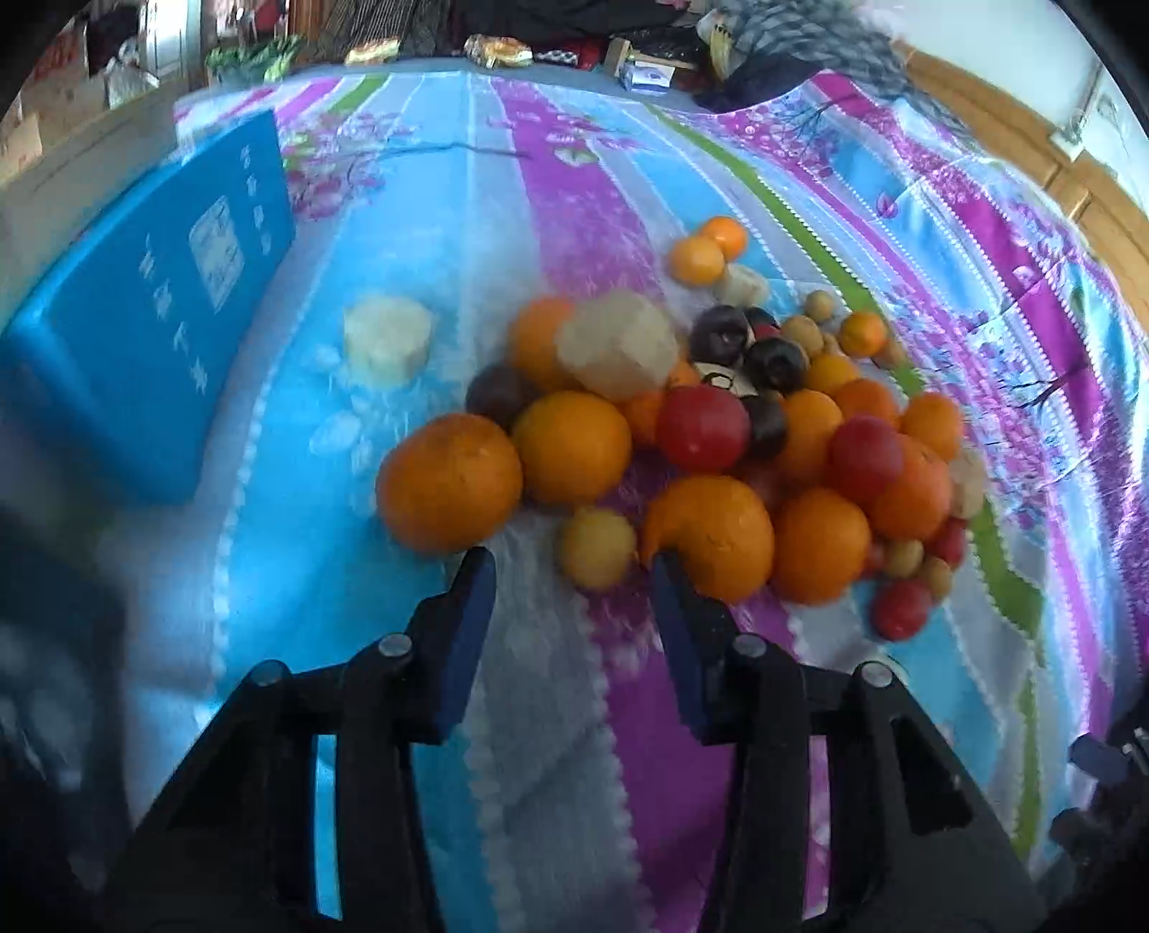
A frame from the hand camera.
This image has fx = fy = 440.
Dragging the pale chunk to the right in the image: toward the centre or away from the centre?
toward the centre
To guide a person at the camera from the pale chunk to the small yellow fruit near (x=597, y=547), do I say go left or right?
right
